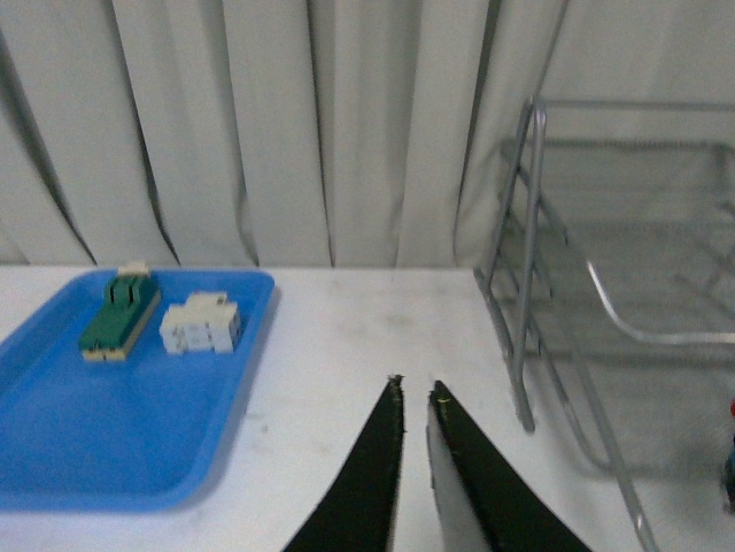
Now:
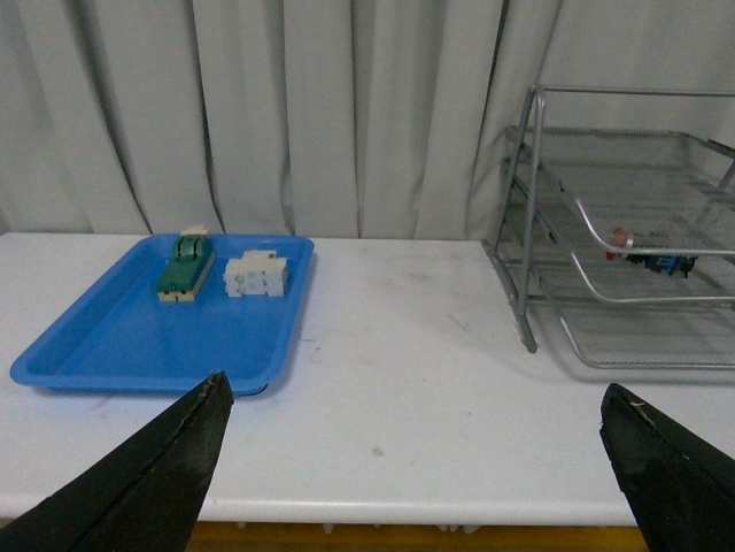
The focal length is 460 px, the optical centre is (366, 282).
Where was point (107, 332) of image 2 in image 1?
[13, 405]
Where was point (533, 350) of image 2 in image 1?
[530, 428]
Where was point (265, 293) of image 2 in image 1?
[212, 348]
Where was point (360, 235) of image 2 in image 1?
[333, 264]
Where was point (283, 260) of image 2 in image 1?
[232, 307]
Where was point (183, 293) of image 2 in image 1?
[111, 351]
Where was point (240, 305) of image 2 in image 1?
[179, 365]
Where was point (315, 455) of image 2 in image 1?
out of view
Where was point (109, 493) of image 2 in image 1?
on the gripper
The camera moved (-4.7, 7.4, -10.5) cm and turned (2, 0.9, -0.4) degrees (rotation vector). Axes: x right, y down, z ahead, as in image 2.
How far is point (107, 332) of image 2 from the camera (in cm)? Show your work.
In image 1: (13, 405)
Lens distortion: small
With the camera's turn undone = (13, 405) rotated by (-2, -0.9, 0.4) degrees = (-3, 421)
Parallax in x = -3 - 107 = -110 px
Pixels from centre = -3 - 366 = -369 px
Depth = (focal length * move right - pixels from centre * move ahead) / parallax = (460 * (-4.7) - (-369) * (-10.5)) / (-110) = (-2162 - 3874.5) / (-110) = -6036.5 / (-110) = 54.9 cm
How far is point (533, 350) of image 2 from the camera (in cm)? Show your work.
In image 1: (530, 428)
Lens distortion: small
With the camera's turn undone = (530, 428) rotated by (-2, -0.9, 0.4) degrees = (523, 446)
Parallax in y = 446 - 350 = 96 px
Pixels from centre = 446 - 282 = 164 px
Depth = (focal length * move down - pixels from centre * move ahead) / parallax = (460 * 7.4 - 164 * (-10.5)) / 96 = (3404 - (-1722)) / 96 = 5126 / 96 = 53.4 cm
